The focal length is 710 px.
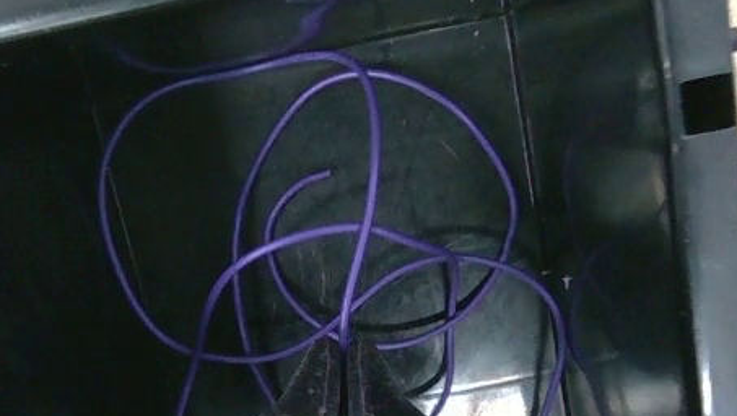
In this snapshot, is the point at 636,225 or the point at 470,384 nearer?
the point at 636,225

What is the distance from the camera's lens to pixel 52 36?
9.3cm

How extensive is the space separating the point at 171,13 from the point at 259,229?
0.082 metres

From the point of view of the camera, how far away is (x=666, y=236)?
0.099 meters

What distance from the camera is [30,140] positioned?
5.12 inches

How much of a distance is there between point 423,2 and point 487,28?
1.7cm

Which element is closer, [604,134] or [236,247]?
[604,134]

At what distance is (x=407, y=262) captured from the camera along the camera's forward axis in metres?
0.172

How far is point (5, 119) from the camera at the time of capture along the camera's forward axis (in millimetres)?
122

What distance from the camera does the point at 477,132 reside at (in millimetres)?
169

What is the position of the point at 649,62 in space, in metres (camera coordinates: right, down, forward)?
(0.037, -0.019, 0.096)

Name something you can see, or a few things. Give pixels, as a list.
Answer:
- purple cable (375, 140)

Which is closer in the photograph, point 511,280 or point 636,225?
point 636,225

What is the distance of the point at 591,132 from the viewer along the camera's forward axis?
0.418 feet

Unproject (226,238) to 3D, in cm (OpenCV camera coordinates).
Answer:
(-3.4, 0.7, 17.1)

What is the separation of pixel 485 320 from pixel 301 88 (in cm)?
7.2

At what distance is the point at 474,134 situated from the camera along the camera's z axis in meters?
0.169

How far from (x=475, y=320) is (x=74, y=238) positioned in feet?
0.311
